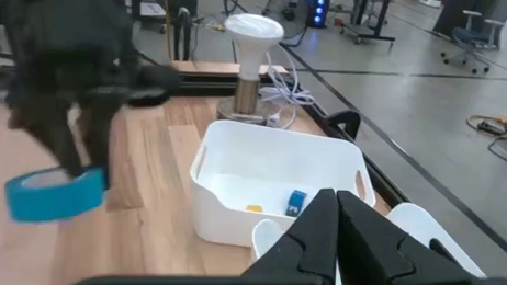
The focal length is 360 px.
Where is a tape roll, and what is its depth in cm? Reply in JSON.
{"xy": [46, 196], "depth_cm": 26.0}
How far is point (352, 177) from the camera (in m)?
0.47
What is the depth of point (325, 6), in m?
5.17
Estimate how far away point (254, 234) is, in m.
0.31
